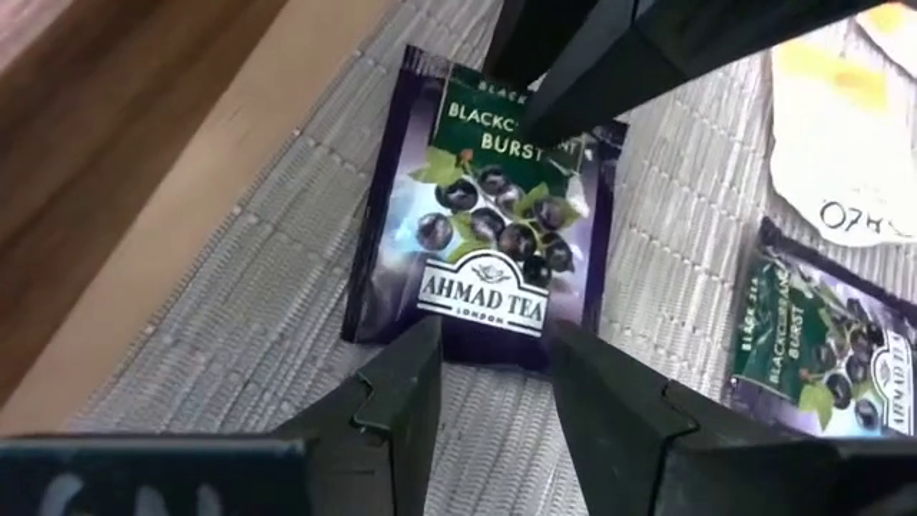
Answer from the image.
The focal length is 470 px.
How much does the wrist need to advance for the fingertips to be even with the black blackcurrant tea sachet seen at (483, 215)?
0.9 cm.
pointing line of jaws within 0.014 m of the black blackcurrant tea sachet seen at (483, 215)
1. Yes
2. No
2
